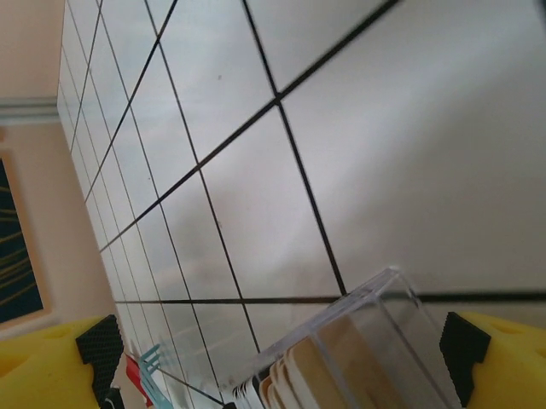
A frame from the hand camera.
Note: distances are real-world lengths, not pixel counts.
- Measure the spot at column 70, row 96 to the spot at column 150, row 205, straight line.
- 32.9 cm.
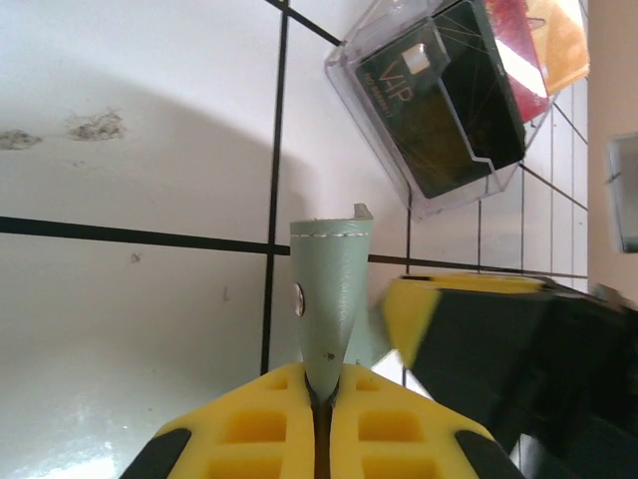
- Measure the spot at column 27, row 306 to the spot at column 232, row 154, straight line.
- 7.8 cm.
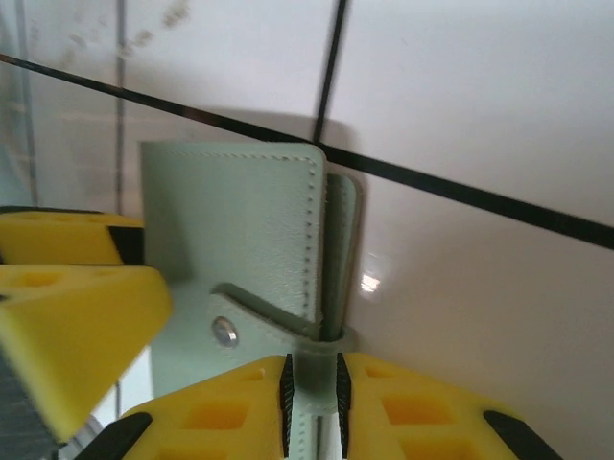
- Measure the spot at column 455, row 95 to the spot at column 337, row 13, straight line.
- 3.6 cm.
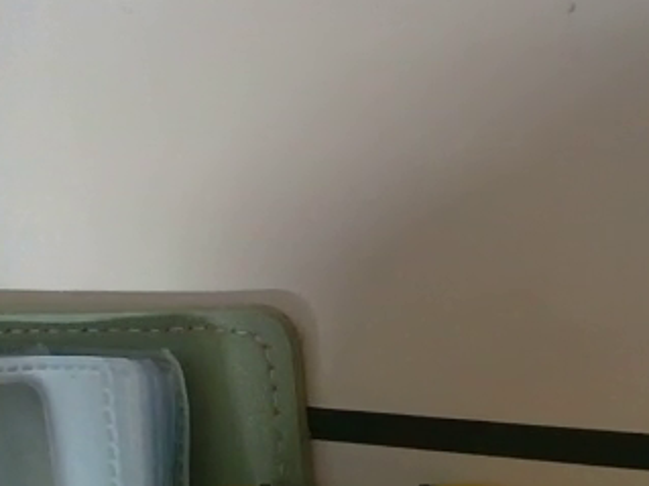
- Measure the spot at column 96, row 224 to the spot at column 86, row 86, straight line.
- 1.8 cm.
